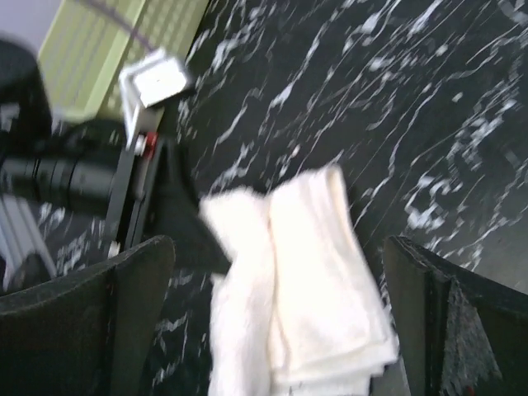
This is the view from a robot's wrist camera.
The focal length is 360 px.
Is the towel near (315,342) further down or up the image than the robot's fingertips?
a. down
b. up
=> a. down
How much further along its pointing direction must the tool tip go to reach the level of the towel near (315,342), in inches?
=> 0.2in
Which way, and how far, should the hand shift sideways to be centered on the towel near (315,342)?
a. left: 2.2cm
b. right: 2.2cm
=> b. right: 2.2cm
